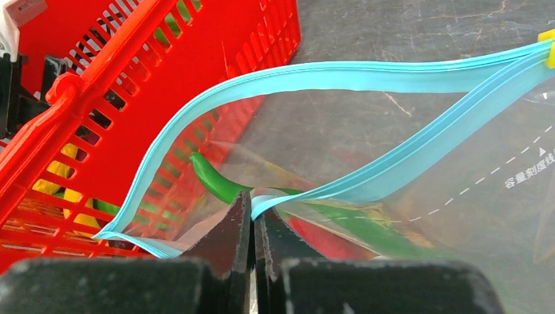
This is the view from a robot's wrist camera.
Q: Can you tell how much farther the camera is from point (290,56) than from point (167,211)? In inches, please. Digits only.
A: 5.8
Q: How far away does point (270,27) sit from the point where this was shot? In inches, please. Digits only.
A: 15.8
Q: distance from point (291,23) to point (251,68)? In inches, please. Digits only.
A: 3.6
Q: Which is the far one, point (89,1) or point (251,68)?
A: point (89,1)
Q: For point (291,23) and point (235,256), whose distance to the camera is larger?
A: point (291,23)
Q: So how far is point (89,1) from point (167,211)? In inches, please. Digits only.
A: 13.8
